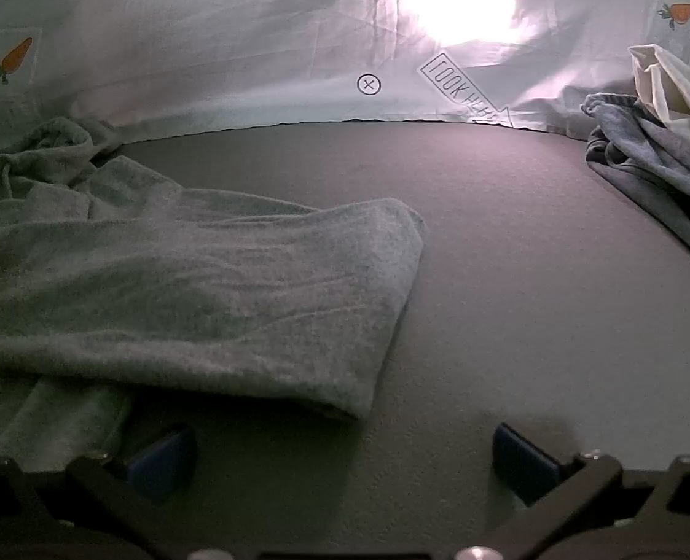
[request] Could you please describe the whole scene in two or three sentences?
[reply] A gripper with two dark fingers is held over a dark grey surface, with a large piece of grey fabric lying on the left. More fabric, some dark bluish-grey and some cream, is bunched up at the right edge. Behind the surface is a pale, shiny sheet with printed markings and carrot pictures, with a bright glare near the top.
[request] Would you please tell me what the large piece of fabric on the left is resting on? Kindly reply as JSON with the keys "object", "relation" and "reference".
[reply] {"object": "large grey fabric", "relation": "on", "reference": "dark grey surface"}
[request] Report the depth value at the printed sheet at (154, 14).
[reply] 0.410 meters.
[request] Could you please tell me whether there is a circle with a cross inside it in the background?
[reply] Yes, there is.
